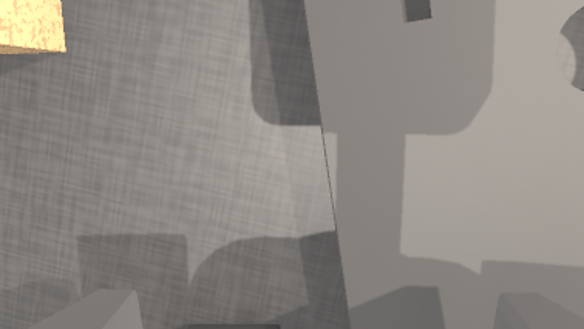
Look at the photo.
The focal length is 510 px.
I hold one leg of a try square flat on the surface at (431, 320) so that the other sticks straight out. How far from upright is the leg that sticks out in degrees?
0
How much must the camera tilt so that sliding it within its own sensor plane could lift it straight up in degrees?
78
